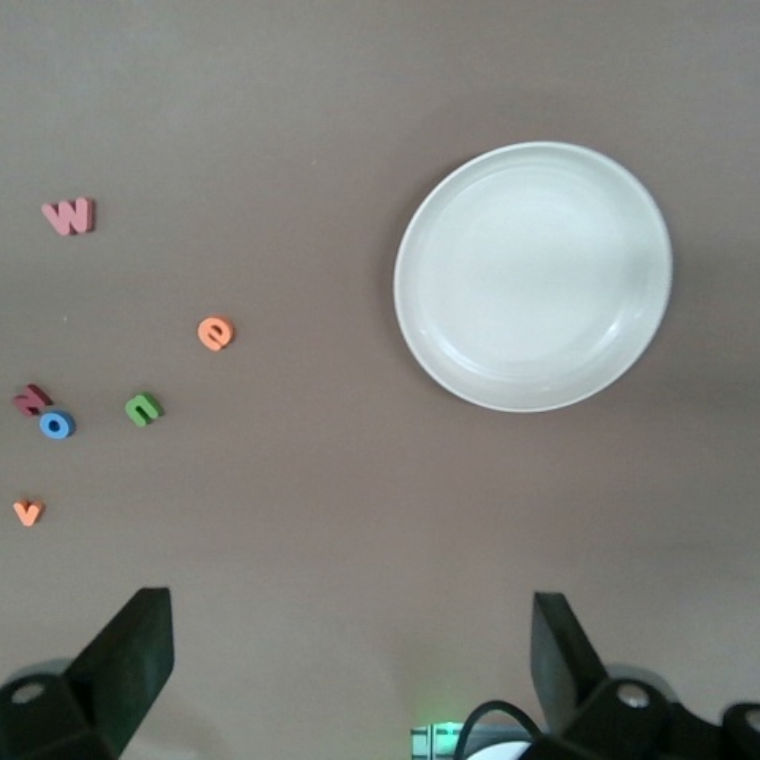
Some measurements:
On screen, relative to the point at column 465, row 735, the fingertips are higher.
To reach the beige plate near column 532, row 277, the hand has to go right.
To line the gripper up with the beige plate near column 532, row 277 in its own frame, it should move 5 in to the right and 4 in up.
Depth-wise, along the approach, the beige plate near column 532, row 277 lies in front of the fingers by 12 in.
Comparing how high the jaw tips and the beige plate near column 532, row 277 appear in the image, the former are lower.
